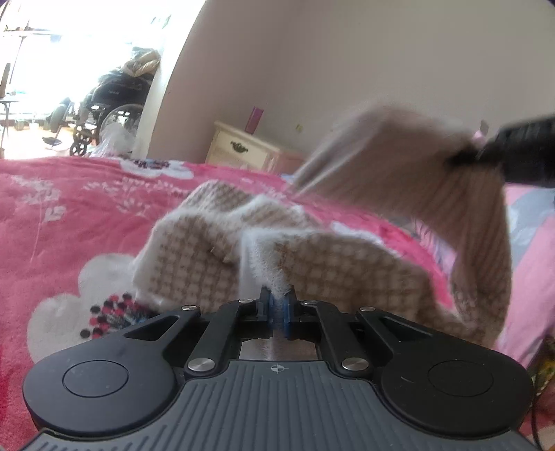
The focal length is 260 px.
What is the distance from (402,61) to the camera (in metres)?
1.19

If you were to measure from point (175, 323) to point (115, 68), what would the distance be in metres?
2.12

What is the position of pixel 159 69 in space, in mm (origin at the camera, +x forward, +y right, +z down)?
(1369, -805, -1068)

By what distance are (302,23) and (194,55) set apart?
3.050ft

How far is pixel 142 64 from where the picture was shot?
136.5 centimetres

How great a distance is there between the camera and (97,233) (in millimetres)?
291

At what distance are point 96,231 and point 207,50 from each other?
1.51 m

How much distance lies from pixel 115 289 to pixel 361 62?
1.72m

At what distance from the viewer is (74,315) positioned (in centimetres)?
17.9

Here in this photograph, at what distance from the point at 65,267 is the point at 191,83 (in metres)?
1.51

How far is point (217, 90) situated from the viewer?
1494mm

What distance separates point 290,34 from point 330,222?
5.619ft

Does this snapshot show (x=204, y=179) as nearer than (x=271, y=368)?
No

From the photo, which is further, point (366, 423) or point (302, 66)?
point (302, 66)

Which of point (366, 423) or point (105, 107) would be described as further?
point (105, 107)

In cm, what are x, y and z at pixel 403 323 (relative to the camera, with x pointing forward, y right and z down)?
(8.3, 4.6, 3.5)

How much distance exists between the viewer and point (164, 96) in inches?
51.36

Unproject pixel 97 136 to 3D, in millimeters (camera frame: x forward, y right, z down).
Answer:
(1511, -1365, -688)

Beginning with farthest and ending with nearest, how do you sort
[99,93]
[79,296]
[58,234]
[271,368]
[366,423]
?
[99,93] → [58,234] → [79,296] → [271,368] → [366,423]

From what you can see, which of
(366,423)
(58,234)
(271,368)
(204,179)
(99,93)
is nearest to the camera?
(366,423)

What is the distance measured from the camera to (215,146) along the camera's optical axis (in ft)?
5.13

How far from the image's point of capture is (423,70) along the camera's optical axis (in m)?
1.13

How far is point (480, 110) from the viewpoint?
0.96 metres
